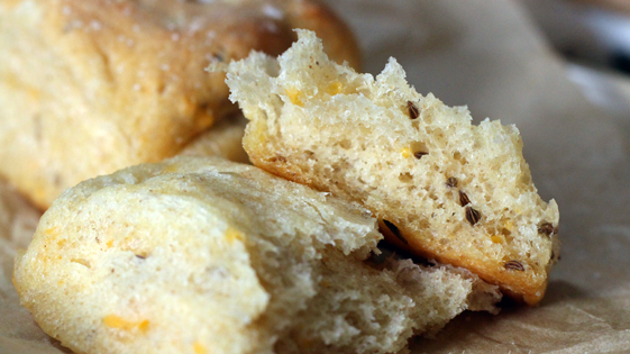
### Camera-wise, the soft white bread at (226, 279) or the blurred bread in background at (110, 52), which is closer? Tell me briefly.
Closer: the soft white bread

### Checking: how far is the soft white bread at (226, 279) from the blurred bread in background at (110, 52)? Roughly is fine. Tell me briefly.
Estimated: 79 millimetres.

